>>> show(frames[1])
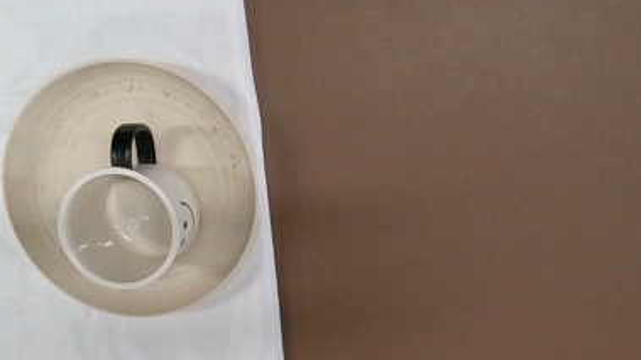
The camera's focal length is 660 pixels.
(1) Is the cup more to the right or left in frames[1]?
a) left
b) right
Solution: a
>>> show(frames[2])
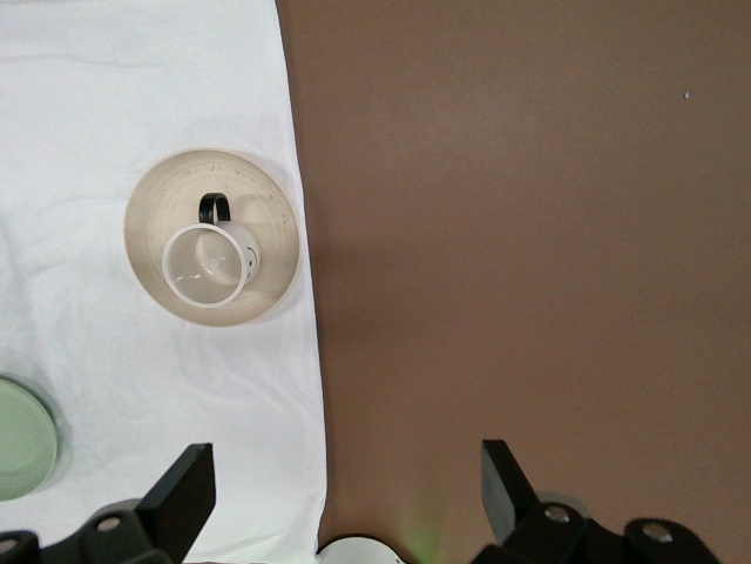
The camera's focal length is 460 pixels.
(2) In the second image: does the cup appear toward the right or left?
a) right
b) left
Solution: b
